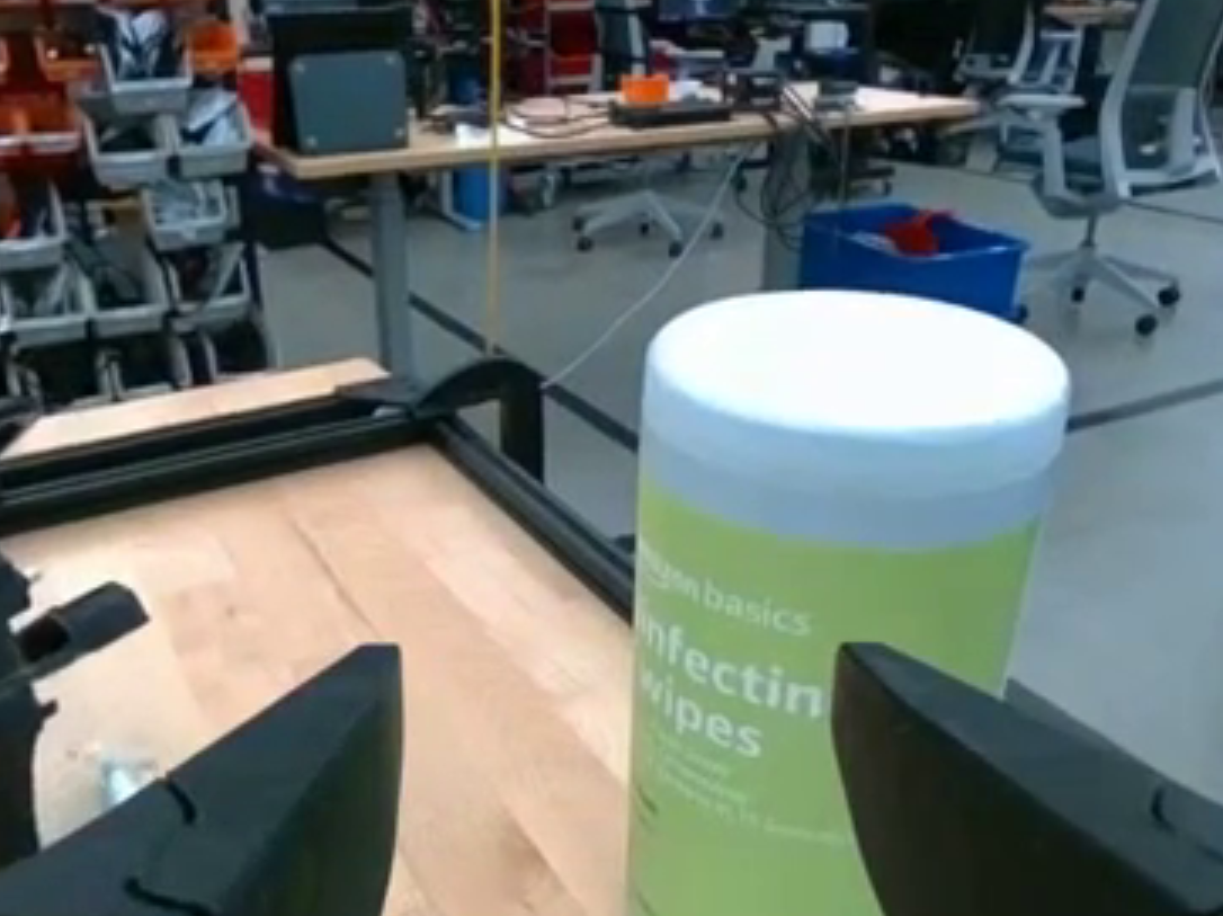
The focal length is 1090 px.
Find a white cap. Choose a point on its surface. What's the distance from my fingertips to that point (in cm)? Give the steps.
Where the fingertips would meet: at (618, 684), depth ≈ 10.9 cm
White cap: at (832, 390), depth ≈ 25.6 cm
Forward = object depth - fingertip depth = 25.6 - 10.9 = 14.7 cm
Right of the fingertips ≈ 6.5 cm
Down from the fingertips ≈ -4.4 cm
Total distance = √(forward² + right² + down²) = √(14.7² + 6.5² + (-4.4)²) = 16.7 cm
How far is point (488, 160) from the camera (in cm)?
230.0
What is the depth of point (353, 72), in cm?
218.4
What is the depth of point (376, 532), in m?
0.641
